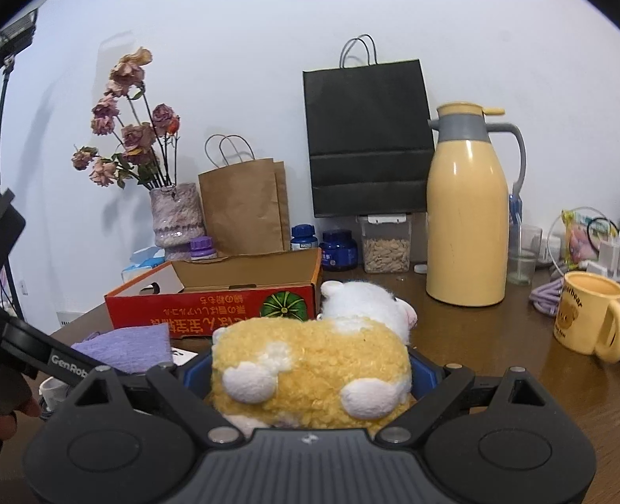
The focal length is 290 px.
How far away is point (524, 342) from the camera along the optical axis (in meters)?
0.273

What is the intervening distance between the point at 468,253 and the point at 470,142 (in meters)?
0.164

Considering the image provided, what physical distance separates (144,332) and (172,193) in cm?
41.6

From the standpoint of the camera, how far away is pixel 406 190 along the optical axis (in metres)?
0.543

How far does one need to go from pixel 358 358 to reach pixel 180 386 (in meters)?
0.058

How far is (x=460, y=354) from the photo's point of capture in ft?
0.917

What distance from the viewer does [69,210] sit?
2.752 feet

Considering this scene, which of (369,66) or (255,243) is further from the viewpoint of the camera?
(255,243)

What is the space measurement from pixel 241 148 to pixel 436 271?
1.776 ft

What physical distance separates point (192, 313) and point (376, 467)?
0.359 m

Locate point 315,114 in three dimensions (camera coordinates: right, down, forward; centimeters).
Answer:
(1.1, -28.3, 55.5)

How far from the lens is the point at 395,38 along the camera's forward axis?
567 millimetres

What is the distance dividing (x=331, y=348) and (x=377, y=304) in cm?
5.7

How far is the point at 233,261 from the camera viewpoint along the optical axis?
0.575 meters

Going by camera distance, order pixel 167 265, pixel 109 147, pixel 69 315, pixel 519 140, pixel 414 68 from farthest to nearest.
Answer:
pixel 69 315
pixel 109 147
pixel 167 265
pixel 414 68
pixel 519 140

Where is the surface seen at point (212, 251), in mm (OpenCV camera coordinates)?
(-223, -4, 651)

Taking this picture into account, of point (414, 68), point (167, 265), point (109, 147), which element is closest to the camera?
point (414, 68)

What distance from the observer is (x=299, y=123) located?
0.662 meters

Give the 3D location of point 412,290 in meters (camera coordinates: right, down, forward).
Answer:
(0.179, 0.065, 0.490)

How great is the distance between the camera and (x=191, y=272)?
0.585m

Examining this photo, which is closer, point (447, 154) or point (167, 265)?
point (447, 154)

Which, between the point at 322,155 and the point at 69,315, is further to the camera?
the point at 69,315

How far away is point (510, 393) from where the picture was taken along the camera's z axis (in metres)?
0.062
